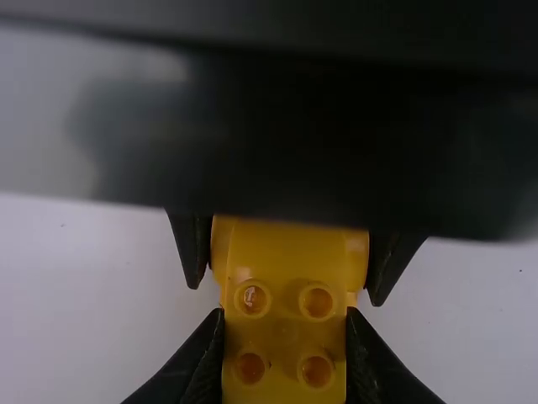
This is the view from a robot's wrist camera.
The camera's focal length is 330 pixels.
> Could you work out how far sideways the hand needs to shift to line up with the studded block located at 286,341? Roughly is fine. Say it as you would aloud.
Right by two millimetres
